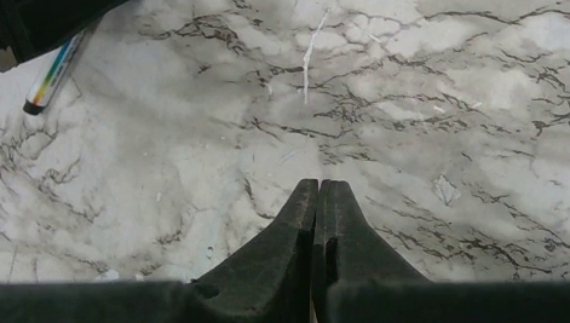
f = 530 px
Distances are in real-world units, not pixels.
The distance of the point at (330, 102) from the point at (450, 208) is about 6.8 centimeters.
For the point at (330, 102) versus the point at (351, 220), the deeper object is the point at (330, 102).
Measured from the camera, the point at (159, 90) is 27.4 centimeters away.
